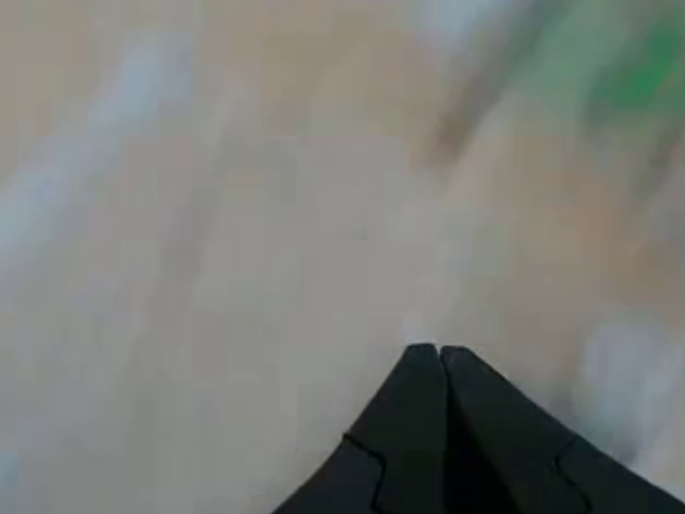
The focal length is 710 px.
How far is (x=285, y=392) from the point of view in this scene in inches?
5.62

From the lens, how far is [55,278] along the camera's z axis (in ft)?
0.47

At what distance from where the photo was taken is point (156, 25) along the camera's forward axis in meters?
0.18

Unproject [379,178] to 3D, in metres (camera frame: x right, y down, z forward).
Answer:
(0.009, -0.019, 0.172)

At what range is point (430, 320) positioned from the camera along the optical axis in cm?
15.8

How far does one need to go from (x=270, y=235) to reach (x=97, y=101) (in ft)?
0.17

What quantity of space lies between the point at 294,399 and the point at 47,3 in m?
0.11

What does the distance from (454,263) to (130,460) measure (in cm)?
8.2

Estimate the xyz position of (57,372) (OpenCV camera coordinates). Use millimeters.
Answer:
(-53, 22, 135)

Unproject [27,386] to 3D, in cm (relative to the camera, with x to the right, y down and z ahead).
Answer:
(-5.8, 2.4, 13.2)

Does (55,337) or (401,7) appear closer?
(55,337)

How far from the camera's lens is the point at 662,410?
0.528 feet

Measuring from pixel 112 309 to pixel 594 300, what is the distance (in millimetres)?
111

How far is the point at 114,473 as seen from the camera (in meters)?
0.13

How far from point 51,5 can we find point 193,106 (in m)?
0.04

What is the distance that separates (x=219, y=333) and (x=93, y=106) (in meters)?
0.06

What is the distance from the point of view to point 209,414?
0.14 metres

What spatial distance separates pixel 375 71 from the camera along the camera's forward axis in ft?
0.62

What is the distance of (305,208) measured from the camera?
16.3cm

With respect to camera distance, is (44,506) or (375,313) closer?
(44,506)

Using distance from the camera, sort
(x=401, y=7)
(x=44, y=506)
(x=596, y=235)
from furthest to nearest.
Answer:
1. (x=401, y=7)
2. (x=596, y=235)
3. (x=44, y=506)

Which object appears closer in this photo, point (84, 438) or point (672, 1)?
point (84, 438)

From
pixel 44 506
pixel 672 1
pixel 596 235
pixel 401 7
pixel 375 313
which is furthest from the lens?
pixel 672 1
